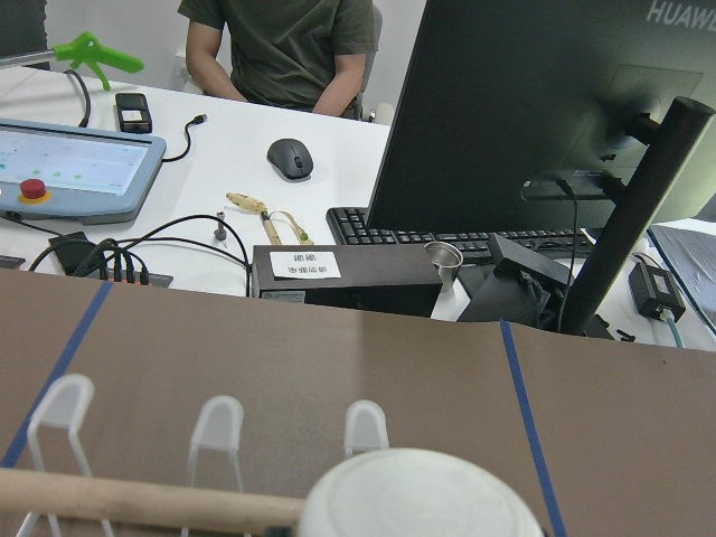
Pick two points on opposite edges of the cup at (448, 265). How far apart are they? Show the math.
Real size ≈ 5.8 cm
Endpoints: (440, 242), (454, 280)
Size in pixels = √((454 − 440)² + (280 − 242)²) = 40 px
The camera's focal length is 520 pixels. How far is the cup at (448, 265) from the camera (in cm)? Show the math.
Distance from the camera = focal length × real size ÷ size in pixels = 520 × 5.8 ÷ 40 = 75.4 cm
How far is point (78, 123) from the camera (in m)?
0.910
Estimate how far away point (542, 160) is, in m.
0.570
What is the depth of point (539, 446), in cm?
44.0
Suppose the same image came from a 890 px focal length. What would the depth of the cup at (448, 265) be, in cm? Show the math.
Distance from the camera = focal length × real size ÷ size in pixels = 890 × 5.8 ÷ 40 = 129.1 cm
